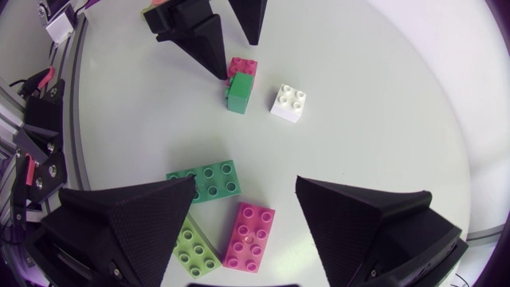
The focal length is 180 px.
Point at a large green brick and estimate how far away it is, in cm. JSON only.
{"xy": [217, 180], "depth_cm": 15.2}
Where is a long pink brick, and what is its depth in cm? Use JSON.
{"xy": [253, 222], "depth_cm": 14.3}
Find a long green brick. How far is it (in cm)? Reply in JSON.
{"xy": [194, 249], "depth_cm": 12.4}
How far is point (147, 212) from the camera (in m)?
0.06
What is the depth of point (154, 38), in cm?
23.3
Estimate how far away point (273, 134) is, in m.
0.19
